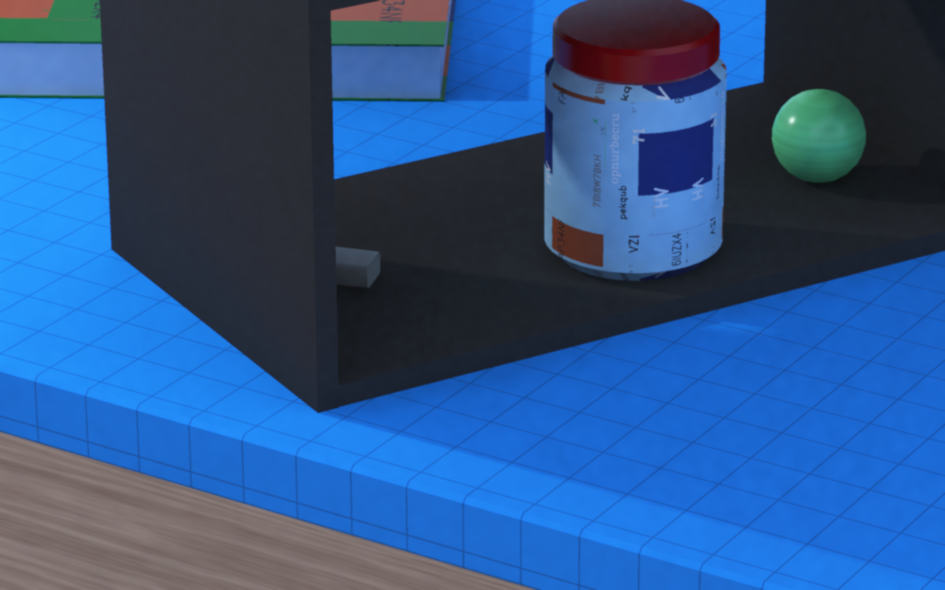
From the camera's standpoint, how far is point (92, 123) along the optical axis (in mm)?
1725

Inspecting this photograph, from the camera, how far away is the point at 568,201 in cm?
153.5

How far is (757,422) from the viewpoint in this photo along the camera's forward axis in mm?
1445

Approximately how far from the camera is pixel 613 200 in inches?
59.95

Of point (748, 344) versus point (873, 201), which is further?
point (873, 201)

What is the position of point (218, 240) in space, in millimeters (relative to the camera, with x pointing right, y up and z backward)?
(-100, 22, -1500)

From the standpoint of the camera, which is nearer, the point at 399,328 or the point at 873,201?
the point at 399,328

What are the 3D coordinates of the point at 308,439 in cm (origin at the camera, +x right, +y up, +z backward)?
(-6.1, -5.4, -143.4)

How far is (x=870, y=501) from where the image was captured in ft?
4.548

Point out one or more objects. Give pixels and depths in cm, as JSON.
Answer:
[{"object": "jar", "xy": [634, 138], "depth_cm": 151.0}]

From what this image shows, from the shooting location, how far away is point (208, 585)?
321.4 cm

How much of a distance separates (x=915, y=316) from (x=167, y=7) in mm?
322

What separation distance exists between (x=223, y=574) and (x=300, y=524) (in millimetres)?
108

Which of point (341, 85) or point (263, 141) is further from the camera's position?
point (341, 85)

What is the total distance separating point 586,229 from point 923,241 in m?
0.149

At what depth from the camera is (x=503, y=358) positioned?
4.893ft

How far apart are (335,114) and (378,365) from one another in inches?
11.22

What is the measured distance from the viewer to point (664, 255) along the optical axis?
60.36 inches
